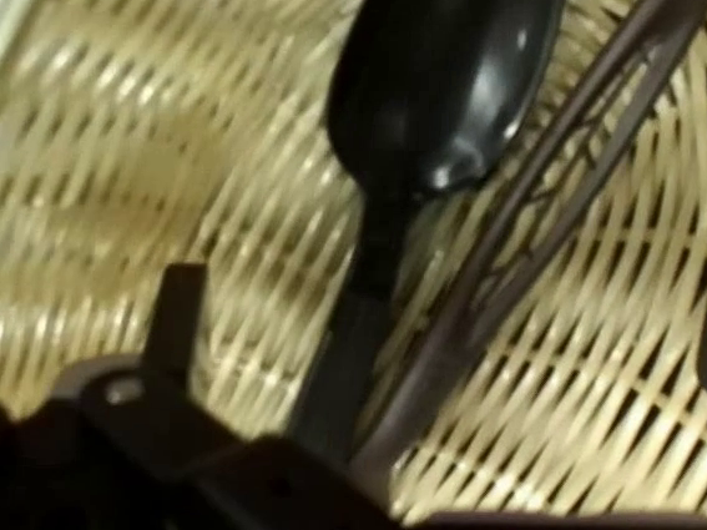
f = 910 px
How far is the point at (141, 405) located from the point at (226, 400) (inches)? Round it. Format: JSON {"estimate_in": 4}
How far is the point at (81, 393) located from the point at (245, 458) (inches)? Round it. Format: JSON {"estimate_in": 1}
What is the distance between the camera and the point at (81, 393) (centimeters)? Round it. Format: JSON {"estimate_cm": 11}
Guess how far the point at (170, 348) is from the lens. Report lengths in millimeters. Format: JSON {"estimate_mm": 126}
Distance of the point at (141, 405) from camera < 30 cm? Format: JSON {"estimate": true}
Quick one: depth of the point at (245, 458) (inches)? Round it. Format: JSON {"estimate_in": 4}
